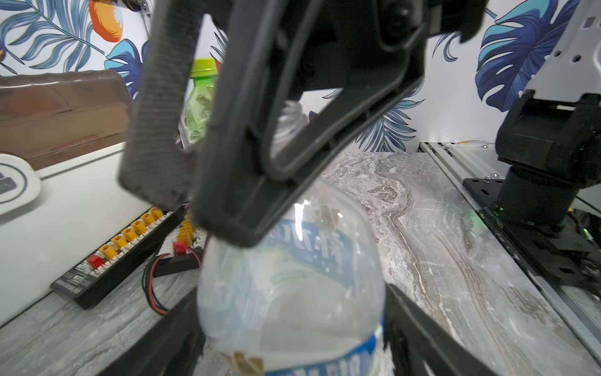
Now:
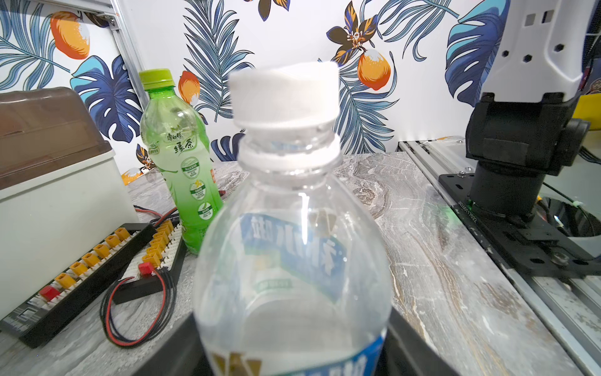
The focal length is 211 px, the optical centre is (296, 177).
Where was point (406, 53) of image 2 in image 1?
[436, 52]
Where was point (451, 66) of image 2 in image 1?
[482, 68]
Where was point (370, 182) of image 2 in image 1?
[392, 181]
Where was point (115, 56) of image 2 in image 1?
[145, 41]
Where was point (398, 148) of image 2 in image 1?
[419, 149]
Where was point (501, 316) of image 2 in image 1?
[528, 320]
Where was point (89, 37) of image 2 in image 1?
[122, 21]
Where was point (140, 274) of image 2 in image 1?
[175, 251]
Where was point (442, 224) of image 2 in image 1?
[467, 227]
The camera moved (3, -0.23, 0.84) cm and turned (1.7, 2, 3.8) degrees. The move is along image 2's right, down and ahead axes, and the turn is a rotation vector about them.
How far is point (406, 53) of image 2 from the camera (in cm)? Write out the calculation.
Same point in image 1: (436, 52)
Lens distortion: small, but non-square pixels can throw off triangulation
Depth: about 49.4 cm
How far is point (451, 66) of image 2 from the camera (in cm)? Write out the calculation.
Same point in image 1: (482, 68)
Lens distortion: small, but non-square pixels can throw off triangulation
Depth: about 49.2 cm
